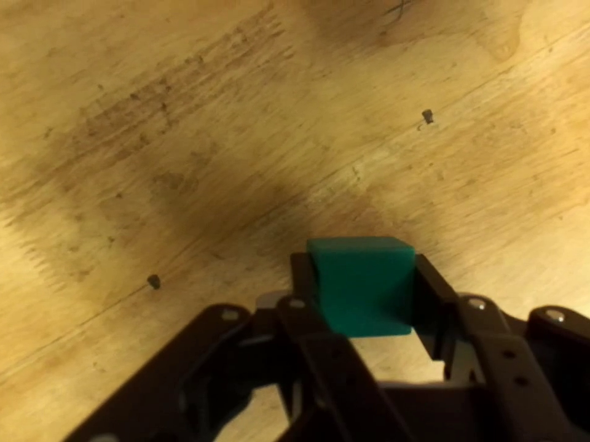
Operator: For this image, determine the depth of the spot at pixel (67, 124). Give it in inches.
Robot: Approx. 6.8 inches.
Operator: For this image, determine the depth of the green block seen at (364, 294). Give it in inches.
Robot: Approx. 6.1 inches.
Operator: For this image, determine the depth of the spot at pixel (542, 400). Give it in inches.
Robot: Approx. 3.3 inches.
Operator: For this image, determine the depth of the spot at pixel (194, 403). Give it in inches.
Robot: Approx. 3.7 inches.
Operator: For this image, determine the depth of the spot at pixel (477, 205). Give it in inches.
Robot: Approx. 8.5 inches.
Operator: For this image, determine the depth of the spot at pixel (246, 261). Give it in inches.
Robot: Approx. 7.8 inches.
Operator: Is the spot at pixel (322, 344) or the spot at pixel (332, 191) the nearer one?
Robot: The spot at pixel (322, 344).
